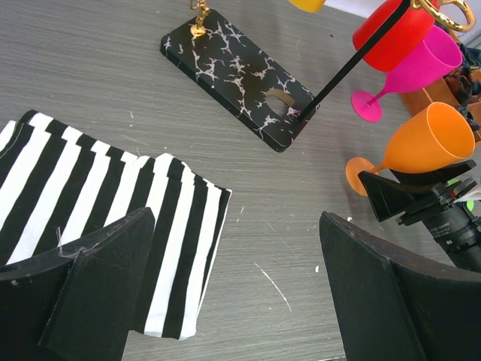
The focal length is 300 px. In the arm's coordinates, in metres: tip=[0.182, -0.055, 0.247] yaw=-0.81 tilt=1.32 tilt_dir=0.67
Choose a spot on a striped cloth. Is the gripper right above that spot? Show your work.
Striped cloth: pixel (69, 184)
Going straight down, the gripper lands at: (175, 270)
Error right in the picture: about -0.132 m
Error up in the picture: about 0.089 m
Picture right, in the arm's axes = (cos(yaw), sin(yaw)) = (cos(-0.81), sin(-0.81)) = (0.689, -0.724)
Picture up, in the arm's axes = (-sin(yaw), cos(yaw)) = (0.724, 0.689)
Move = error right * picture right + error up * picture up = -0.132 * (0.689, -0.724) + 0.089 * (0.724, 0.689) = (-0.027, 0.157) m
New position = tip + move = (0.182, -0.055) + (-0.027, 0.157) = (0.155, 0.102) m
Distance to move = sqrt((-0.027)^2 + 0.157^2) = 0.159 m
Lined up (within 0.02 m)? 0.159 >= 0.02, so no
